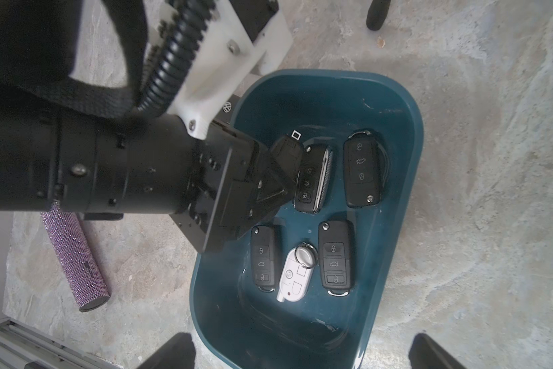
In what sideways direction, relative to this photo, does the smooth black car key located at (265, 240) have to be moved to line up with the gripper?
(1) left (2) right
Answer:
(2)
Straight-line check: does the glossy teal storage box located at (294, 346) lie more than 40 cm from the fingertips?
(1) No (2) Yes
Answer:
(1)
